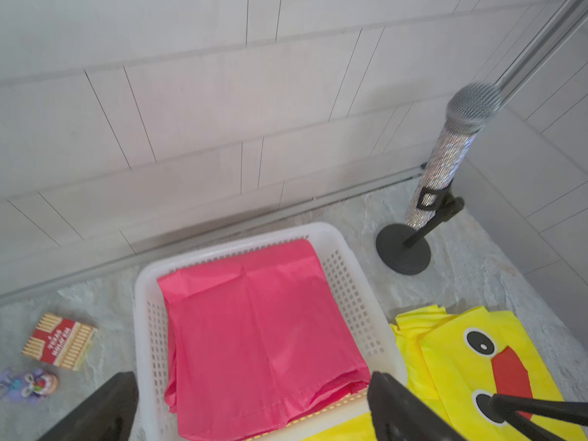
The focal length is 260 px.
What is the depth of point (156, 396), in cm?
31.9
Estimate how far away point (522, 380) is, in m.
0.438
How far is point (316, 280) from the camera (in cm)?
39.9
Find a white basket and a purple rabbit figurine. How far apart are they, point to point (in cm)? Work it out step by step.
White basket: at (351, 289), depth ~ 41.6 cm
Purple rabbit figurine: at (26, 386), depth ~ 36.1 cm
Difference in the image plane ~ 49.5 cm
Depth difference = 41.6 - 36.1 = 5.5 cm
Straight-line distance = sqrt(difference in the image plane**2 + depth difference**2) = sqrt(49.5**2 + 5.5**2) = 49.8 cm
